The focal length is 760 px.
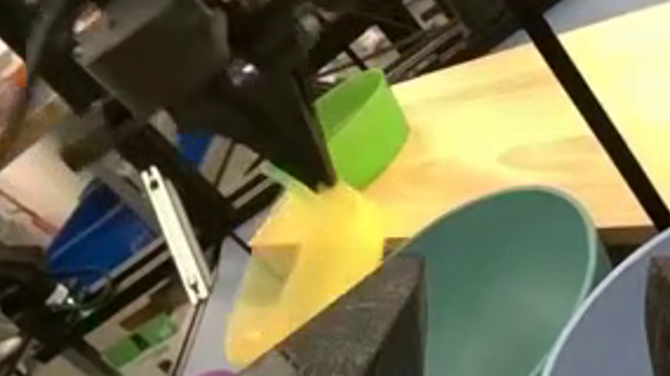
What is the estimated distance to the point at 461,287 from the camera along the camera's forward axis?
377 mm

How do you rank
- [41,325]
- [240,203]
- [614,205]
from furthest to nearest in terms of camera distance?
1. [41,325]
2. [240,203]
3. [614,205]

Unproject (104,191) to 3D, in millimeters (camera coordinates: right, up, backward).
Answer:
(-824, -9, -2966)

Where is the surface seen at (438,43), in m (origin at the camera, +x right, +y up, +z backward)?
(0.107, 0.148, -0.764)

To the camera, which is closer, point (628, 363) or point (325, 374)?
point (325, 374)

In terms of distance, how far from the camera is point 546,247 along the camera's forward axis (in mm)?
344

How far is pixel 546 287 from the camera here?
0.352m

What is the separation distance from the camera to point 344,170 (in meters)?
0.544

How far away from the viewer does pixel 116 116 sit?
0.411 m

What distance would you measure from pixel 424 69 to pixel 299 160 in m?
0.369

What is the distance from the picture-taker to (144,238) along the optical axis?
257.2cm

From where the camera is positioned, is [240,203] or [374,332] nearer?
[374,332]

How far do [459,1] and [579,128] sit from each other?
0.376 m

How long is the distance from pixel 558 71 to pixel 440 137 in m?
0.258

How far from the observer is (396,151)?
0.553 meters

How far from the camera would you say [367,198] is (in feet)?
1.737

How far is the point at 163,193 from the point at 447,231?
475 mm

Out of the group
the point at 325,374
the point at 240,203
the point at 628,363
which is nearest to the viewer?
the point at 325,374

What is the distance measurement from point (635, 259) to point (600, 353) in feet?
0.119

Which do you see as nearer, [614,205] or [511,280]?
[614,205]

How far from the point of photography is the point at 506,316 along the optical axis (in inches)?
14.52

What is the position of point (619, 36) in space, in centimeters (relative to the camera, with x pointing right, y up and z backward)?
(17.7, 9.5, -44.7)

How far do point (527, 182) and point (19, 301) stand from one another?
2.274 ft
